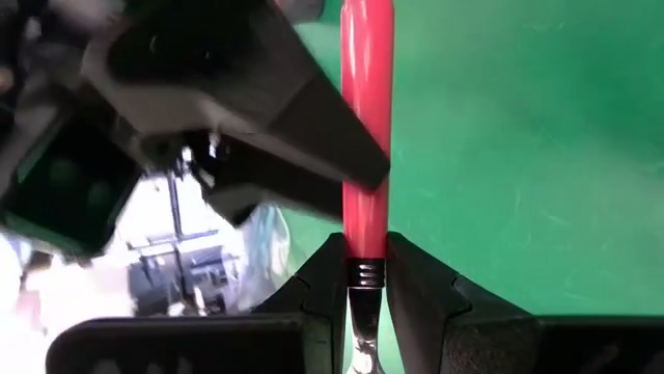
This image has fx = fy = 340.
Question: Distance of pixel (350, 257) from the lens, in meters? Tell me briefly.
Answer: From where the picture was taken, pixel (350, 257) is about 0.105 m away.

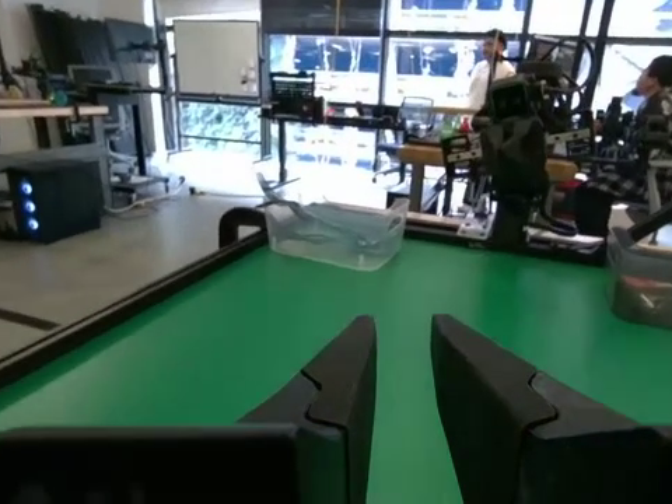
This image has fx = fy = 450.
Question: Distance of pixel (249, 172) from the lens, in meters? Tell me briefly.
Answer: From where the picture was taken, pixel (249, 172) is about 4.669 m away.

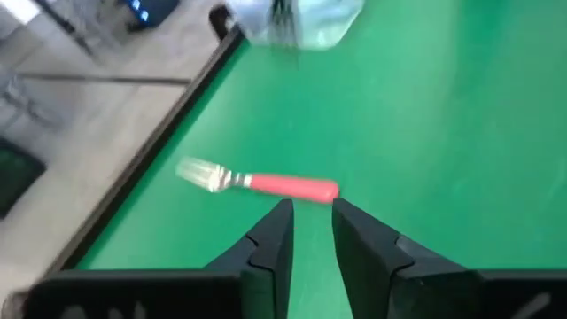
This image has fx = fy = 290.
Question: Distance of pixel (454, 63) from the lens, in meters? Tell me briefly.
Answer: From where the picture was taken, pixel (454, 63) is about 0.323 m away.

